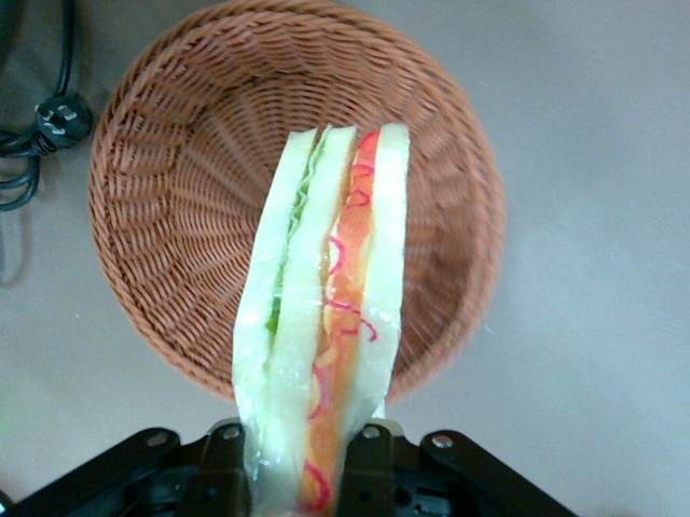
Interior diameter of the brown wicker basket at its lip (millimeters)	270
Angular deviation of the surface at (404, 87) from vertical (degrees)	32
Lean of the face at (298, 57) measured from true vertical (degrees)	30
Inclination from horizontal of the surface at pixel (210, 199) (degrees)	4
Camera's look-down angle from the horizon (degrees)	70
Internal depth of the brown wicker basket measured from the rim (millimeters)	44
